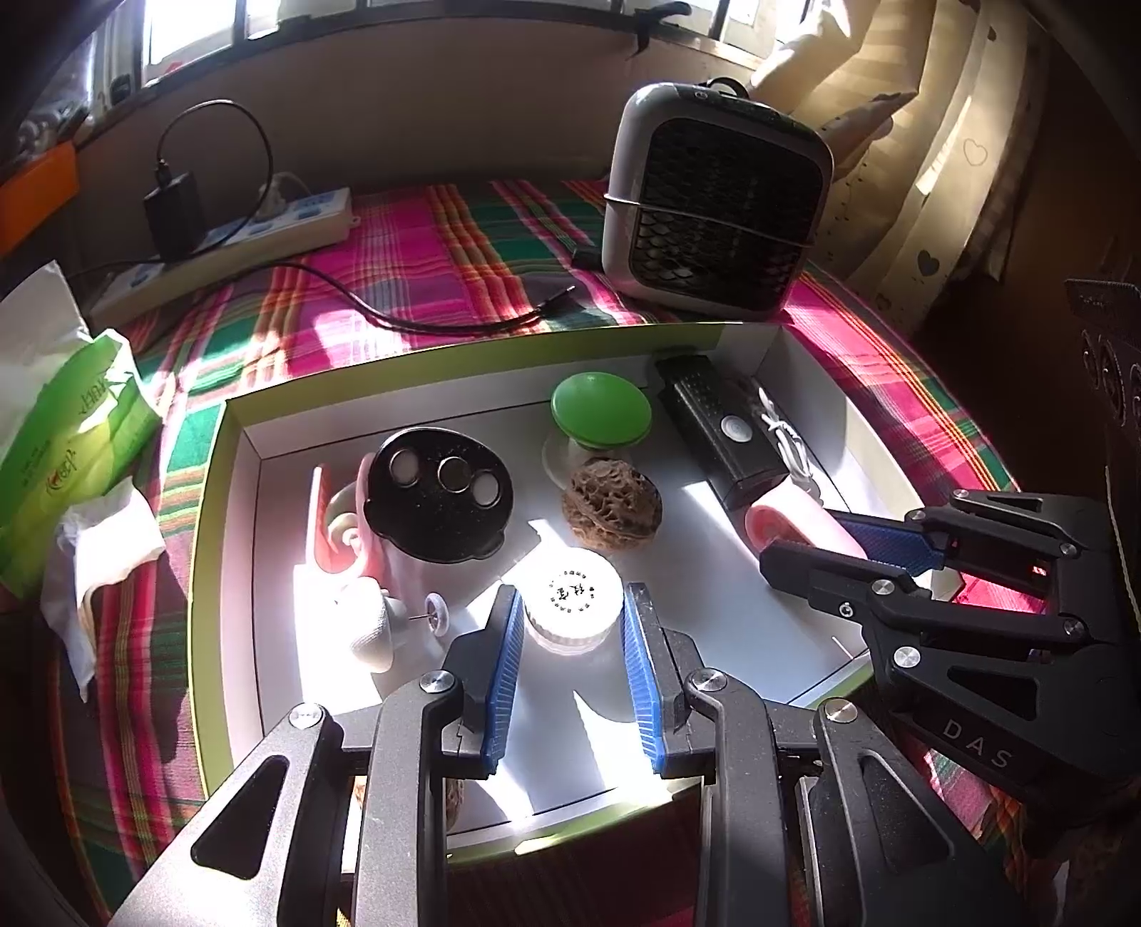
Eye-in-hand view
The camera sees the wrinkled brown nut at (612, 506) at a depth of 12.7 centimeters.
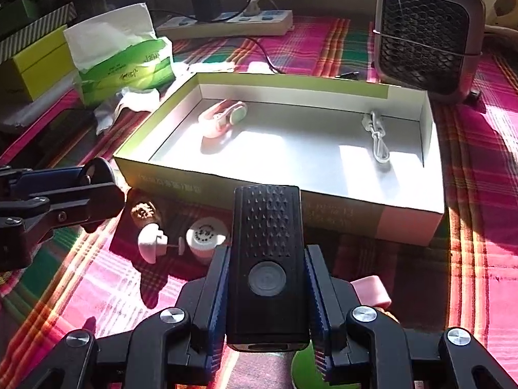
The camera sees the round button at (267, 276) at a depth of 10.4 centimeters.
